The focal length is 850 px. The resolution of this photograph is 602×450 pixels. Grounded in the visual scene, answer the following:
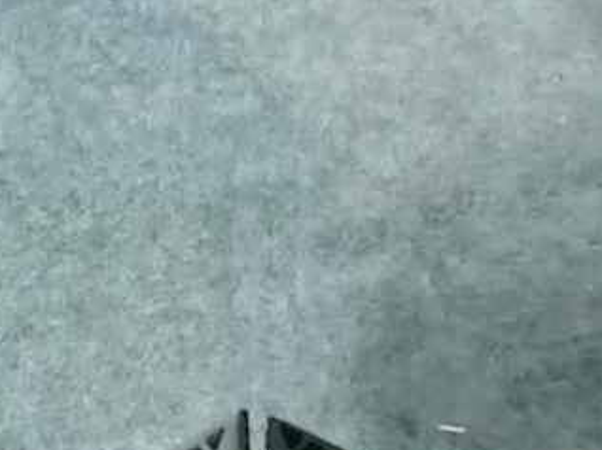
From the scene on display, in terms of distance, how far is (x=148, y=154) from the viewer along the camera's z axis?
0.177 metres

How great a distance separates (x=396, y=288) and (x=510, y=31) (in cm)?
5.1

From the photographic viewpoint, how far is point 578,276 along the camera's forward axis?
0.149 meters

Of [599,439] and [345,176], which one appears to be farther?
[345,176]

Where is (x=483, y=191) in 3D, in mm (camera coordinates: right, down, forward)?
(33, -6, 156)

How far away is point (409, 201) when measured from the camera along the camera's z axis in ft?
0.523

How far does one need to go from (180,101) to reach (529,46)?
6.9 cm

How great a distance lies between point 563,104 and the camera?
155 millimetres

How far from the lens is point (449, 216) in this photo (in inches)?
6.17

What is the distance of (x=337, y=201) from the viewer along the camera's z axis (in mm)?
163

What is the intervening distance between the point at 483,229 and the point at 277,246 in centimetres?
3.9

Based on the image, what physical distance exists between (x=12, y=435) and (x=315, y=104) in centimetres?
9.1

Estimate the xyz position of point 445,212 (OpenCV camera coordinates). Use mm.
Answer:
(27, -2, 157)

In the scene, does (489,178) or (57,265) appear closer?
(489,178)

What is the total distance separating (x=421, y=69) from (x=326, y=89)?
1.9cm

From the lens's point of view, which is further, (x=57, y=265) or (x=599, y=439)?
(x=57, y=265)

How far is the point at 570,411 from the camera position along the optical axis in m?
0.145

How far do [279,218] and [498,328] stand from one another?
47mm

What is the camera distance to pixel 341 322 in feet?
0.522

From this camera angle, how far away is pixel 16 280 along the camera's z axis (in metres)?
0.181

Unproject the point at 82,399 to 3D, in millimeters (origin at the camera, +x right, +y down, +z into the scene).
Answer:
(-44, 35, 172)
